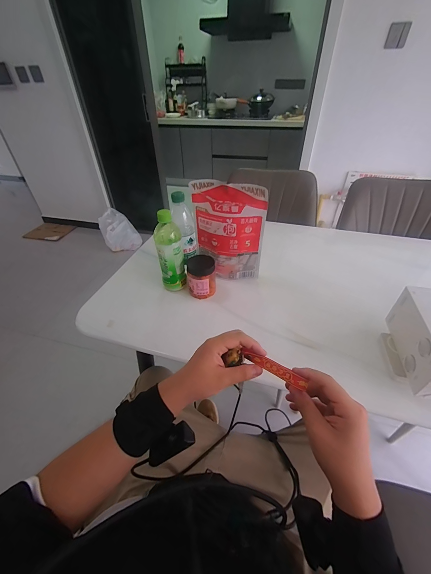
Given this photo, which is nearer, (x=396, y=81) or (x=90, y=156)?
(x=396, y=81)

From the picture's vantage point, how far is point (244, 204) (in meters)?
0.571

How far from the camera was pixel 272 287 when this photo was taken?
0.679 metres

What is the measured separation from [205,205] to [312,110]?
1.489 metres

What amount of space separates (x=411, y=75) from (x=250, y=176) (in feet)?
4.243

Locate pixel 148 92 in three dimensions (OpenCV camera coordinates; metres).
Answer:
(-0.486, -1.402, 1.776)

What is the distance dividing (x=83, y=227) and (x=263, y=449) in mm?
2591

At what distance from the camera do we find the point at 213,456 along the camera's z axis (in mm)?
510

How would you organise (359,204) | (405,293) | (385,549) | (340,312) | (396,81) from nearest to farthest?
(385,549) < (405,293) < (340,312) < (359,204) < (396,81)

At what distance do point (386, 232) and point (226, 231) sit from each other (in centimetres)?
76.3

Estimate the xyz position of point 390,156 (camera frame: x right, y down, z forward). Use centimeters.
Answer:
(123.3, -92.0, 173.0)

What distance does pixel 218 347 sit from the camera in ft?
1.155

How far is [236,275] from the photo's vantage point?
0.685m

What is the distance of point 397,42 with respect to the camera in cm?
134.0

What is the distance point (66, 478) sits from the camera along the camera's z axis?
308 mm

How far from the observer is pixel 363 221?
97.6 cm

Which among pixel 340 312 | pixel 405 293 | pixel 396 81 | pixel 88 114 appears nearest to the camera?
pixel 405 293

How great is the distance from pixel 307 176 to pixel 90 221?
2.179 metres

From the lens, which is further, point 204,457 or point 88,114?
point 88,114

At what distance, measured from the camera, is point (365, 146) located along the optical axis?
1.728m

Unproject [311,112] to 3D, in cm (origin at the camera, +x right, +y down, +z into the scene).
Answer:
(61.2, -111.5, 156.8)

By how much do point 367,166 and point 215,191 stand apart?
1774 millimetres

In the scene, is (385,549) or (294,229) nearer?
(385,549)
